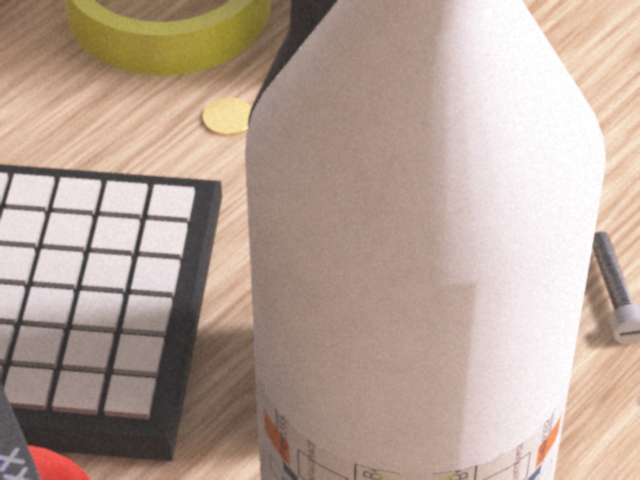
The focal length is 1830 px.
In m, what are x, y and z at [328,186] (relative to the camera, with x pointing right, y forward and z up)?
(0.002, 0.420, 0.012)

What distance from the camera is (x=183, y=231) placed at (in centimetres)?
71.7

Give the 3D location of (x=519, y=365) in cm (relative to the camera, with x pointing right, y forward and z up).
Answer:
(4.9, 45.5, -3.1)

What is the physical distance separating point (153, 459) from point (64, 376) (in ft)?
0.147

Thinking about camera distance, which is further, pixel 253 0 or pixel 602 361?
pixel 253 0

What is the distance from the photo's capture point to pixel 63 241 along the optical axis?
28.11 inches

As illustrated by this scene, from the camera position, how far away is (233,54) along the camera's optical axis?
805 mm

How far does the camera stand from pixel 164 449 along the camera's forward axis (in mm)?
659

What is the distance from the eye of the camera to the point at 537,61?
0.417 m

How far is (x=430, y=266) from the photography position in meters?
0.419

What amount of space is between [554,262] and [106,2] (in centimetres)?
44.0

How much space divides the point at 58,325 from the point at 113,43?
0.509ft

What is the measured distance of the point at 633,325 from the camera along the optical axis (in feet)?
2.270

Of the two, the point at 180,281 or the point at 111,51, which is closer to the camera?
the point at 180,281

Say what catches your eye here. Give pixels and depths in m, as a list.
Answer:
- bolt (617,292): 0.705 m

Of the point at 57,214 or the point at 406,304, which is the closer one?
the point at 406,304

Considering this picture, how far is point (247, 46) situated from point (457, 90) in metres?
0.414

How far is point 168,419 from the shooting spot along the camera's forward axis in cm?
66.2
